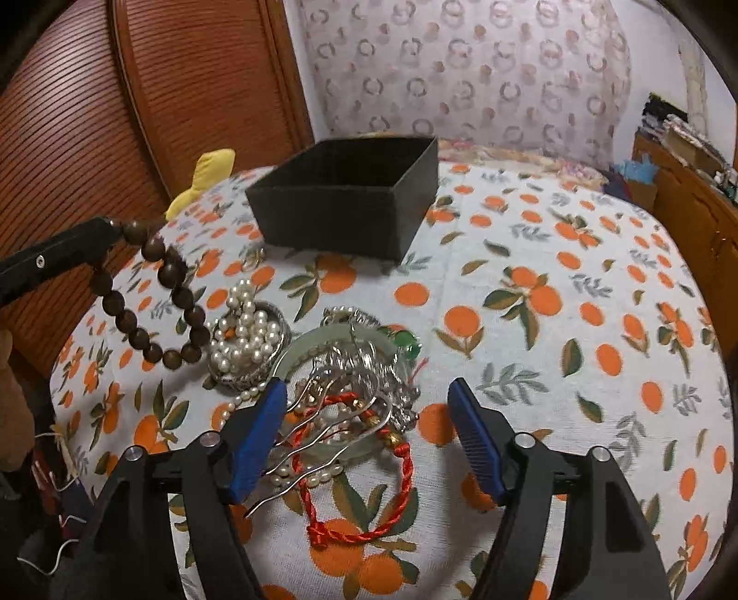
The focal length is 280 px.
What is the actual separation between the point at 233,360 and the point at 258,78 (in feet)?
4.162

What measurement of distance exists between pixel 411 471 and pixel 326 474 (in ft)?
0.122

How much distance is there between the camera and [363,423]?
0.122 m

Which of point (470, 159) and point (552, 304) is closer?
point (552, 304)

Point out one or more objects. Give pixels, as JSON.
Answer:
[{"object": "red cord bracelet", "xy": [364, 484]}, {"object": "wooden slatted headboard", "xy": [138, 116]}]

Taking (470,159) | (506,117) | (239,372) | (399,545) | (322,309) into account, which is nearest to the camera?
(399,545)

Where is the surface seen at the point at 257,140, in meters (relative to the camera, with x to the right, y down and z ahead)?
(-0.456, -0.712, 0.961)

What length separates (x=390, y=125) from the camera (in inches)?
70.46

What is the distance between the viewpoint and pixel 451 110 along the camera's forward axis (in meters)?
1.545

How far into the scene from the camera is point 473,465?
0.083 m

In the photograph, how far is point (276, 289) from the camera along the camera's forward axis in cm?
20.1

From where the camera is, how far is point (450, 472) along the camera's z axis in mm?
106

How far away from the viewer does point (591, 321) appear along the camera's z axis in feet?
0.457

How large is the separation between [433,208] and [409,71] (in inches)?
77.12

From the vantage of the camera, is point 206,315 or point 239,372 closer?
point 239,372

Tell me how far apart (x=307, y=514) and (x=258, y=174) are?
1.518ft

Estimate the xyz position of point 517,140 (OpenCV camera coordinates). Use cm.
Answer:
(103.8, -118.7, 150.3)

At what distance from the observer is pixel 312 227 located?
0.204m
